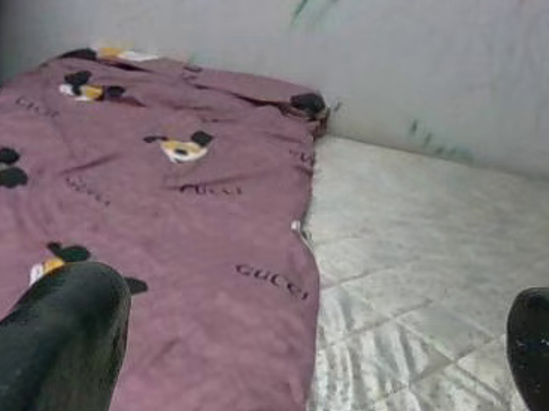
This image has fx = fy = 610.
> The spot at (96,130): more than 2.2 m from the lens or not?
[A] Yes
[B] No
[B] No
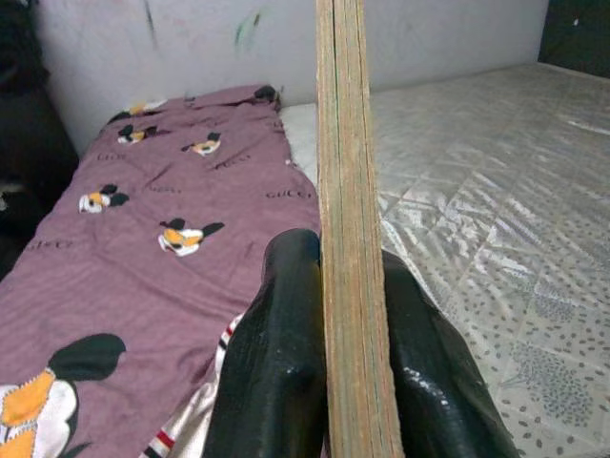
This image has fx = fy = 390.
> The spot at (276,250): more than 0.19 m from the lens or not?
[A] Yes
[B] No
[B] No
